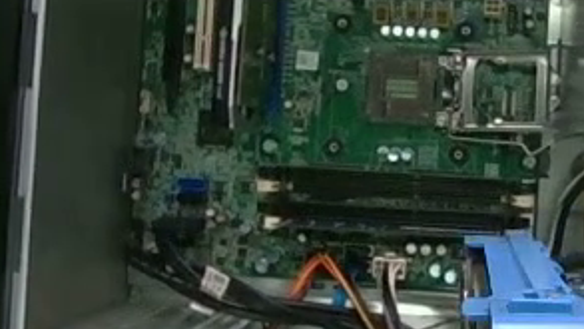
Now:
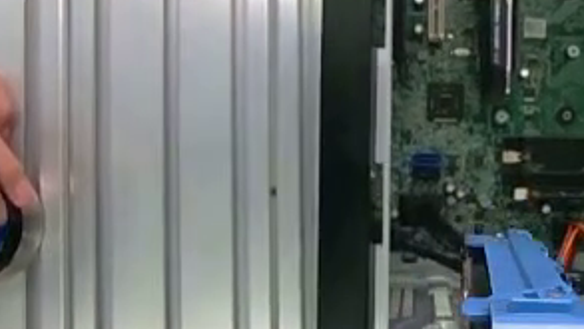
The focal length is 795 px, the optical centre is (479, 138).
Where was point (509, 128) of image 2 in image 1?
[276, 157]
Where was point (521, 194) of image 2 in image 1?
[272, 223]
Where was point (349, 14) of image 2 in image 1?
out of view
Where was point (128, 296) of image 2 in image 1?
out of view
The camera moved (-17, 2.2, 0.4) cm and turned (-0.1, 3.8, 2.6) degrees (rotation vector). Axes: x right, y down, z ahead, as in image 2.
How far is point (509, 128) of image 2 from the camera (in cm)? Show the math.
Match in image 1: (276, 157)
Lens distortion: small
Without the rotation = (276, 157) rotated by (0.1, -3.8, -2.6) degrees = (220, 167)
Parallax in x = 220 - 509 = -289 px
Pixels from centre = 220 - 479 = -259 px
Depth = (focal length × move right - pixels from centre × move ahead) / parallax = (795 × (-17) - (-259) × 0.4) / (-289) = (-13515 - (-103.6)) / (-289) = -13411.4 / (-289) = 46.4 cm
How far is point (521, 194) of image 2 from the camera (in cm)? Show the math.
Match in image 1: (272, 223)
Lens distortion: small
Without the rotation = (272, 223) rotated by (0.1, -3.8, -2.6) degrees = (219, 234)
Parallax in x = 219 - 521 = -302 px
Pixels from centre = 219 - 479 = -260 px
Depth = (focal length × move right - pixels from centre × move ahead) / parallax = (795 × (-17) - (-260) × 0.4) / (-302) = (-13515 - (-104)) / (-302) = -13411 / (-302) = 44.4 cm
